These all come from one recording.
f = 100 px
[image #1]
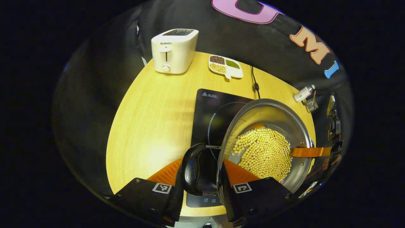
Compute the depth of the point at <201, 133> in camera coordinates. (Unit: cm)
I'd say 21.2 cm.
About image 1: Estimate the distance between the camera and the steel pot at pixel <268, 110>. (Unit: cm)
17.8 cm from the camera.
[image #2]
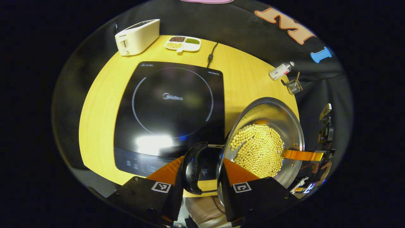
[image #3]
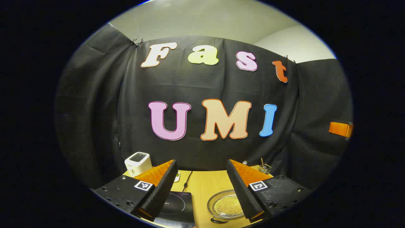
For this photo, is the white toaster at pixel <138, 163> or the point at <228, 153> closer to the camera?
Pretty sure it's the white toaster at pixel <138, 163>.
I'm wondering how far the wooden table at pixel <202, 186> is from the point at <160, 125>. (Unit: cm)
About 56.9 cm, straight-line.
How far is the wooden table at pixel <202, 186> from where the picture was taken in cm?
That's 51.0 cm.
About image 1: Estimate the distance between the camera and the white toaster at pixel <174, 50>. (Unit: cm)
22.7 cm or so.
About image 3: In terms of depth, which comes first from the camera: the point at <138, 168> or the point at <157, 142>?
The point at <138, 168> is closer to the camera.
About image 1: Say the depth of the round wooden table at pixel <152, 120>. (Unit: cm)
The round wooden table at pixel <152, 120> sits about 23.5 cm away.
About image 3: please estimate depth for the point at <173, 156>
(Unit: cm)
It's 68.9 cm away.
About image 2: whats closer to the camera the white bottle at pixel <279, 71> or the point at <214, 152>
It looks like the point at <214, 152> is nearer.
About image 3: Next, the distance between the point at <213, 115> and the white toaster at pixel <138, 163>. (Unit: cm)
It's about 61.4 cm.
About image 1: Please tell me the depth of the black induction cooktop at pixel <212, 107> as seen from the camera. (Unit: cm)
About 24.3 cm from the camera.
